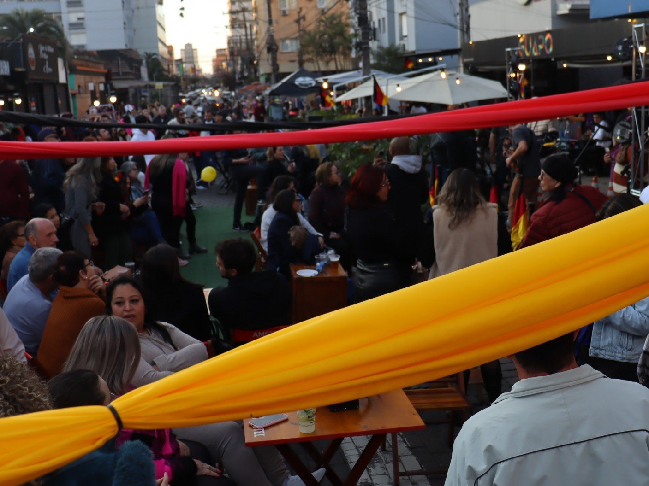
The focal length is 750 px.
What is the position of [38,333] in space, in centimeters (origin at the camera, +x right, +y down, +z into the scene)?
(-180, 57, 486)

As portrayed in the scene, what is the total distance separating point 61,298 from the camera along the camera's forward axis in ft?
14.9

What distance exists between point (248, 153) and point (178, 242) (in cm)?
364

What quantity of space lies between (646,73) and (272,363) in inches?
437

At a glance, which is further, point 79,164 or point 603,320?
point 79,164

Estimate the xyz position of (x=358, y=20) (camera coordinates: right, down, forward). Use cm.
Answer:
(90, -592, 1955)

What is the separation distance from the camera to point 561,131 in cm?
1845

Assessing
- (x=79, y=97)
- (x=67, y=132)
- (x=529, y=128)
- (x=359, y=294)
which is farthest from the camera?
(x=79, y=97)

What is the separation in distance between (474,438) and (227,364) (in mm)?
668

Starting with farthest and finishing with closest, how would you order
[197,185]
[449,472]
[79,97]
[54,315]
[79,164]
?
[79,97]
[197,185]
[79,164]
[54,315]
[449,472]

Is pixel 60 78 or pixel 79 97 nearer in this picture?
pixel 60 78

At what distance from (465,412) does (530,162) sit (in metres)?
5.31

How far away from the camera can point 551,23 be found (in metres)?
23.1

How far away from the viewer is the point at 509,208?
29.9ft

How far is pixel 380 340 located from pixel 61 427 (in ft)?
2.23

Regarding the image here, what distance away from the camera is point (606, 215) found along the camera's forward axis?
3.77m

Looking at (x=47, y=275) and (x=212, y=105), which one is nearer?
(x=47, y=275)

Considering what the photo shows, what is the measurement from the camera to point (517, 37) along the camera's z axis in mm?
20543

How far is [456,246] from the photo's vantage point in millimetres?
5259

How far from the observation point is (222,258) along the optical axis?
519 cm

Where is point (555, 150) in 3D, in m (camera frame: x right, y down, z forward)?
(4.95, -1.98, 15.64)

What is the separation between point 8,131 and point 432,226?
1608 cm

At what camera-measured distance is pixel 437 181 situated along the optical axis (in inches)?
394
